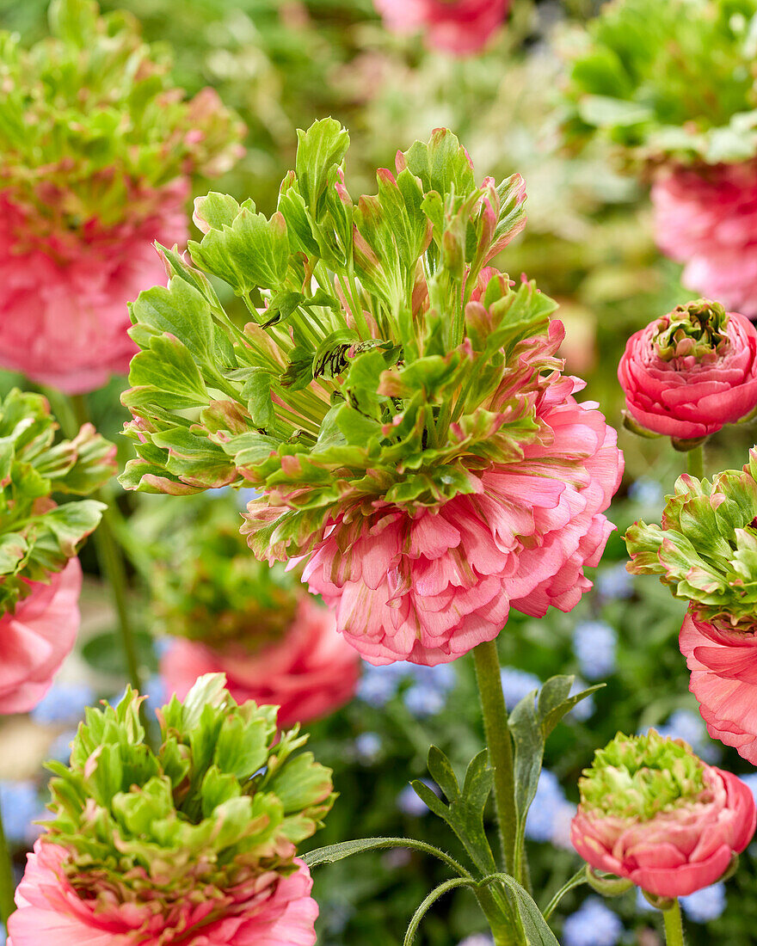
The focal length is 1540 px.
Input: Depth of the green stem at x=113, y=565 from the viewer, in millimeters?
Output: Somewhere near 464 mm.
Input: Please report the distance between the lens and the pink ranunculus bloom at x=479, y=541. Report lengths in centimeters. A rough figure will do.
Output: Somewhere near 29 cm.
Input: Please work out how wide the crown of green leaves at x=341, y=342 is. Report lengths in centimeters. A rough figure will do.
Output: roughly 9 cm
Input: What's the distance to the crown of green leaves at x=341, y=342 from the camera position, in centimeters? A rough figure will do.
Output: 29 cm.
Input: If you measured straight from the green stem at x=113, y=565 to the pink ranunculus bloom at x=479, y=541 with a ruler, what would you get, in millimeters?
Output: roughly 204 mm
